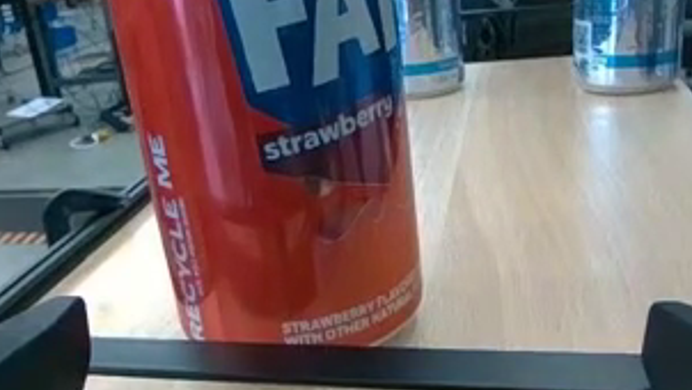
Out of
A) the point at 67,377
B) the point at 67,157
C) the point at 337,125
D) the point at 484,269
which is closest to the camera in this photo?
the point at 67,377

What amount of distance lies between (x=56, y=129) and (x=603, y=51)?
4.651 m

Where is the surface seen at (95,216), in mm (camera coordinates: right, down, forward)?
(-241, 21, 698)

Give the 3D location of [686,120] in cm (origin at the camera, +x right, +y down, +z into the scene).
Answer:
(15.1, -3.3, 33.9)

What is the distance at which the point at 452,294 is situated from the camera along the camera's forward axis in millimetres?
218

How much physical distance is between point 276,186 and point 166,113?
0.095 feet

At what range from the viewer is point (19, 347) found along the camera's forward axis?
0.084 m

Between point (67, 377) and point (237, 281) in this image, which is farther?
point (237, 281)

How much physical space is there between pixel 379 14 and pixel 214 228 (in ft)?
0.197

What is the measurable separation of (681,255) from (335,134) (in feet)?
0.391

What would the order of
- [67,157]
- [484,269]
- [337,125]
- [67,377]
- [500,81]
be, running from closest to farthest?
1. [67,377]
2. [337,125]
3. [484,269]
4. [500,81]
5. [67,157]

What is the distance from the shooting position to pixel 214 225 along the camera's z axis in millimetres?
167

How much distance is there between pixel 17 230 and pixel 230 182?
3273 mm

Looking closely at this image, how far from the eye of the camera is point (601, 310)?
0.654 feet

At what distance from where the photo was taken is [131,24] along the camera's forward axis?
156mm

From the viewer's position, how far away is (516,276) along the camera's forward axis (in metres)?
0.223

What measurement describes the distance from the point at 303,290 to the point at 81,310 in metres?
0.076

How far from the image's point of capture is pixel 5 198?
351.8 centimetres

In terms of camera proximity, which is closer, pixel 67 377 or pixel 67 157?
pixel 67 377

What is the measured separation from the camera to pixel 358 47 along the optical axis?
0.160m

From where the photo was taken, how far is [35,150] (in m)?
4.221

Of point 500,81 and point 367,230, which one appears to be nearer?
point 367,230

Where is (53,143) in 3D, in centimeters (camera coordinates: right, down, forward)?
(-172.9, -30.3, 428.2)
